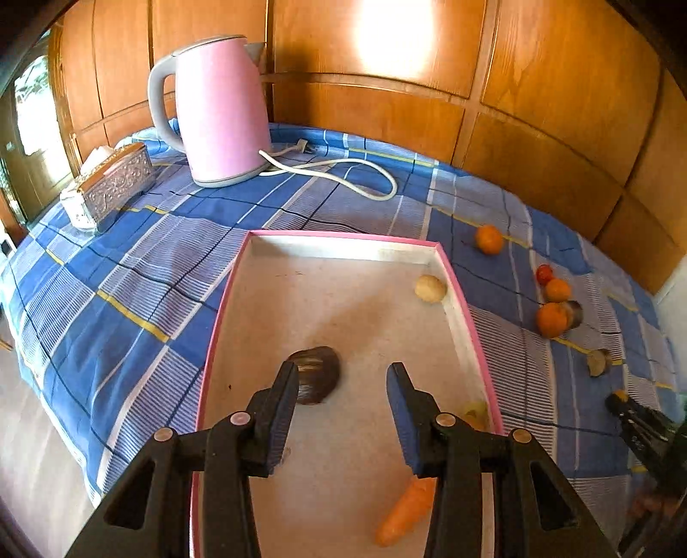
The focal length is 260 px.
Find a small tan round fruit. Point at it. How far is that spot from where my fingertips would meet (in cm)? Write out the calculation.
Where the fingertips would meet: at (340, 367), depth ≈ 13.1 cm
Small tan round fruit: at (430, 289), depth ≈ 21.9 cm
Forward = object depth − fingertip depth = 21.9 − 13.1 = 8.8 cm
Right of the fingertips ≈ 7.8 cm
Down from the fingertips ≈ -4.3 cm
Total distance = √(forward² + right² + down²) = √(8.8² + 7.8² + (-4.3)²) = 12.5 cm
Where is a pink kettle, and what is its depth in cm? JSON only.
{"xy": [219, 112], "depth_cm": 26.6}
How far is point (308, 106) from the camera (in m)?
0.403
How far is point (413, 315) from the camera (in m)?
0.220
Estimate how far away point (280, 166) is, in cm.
29.5
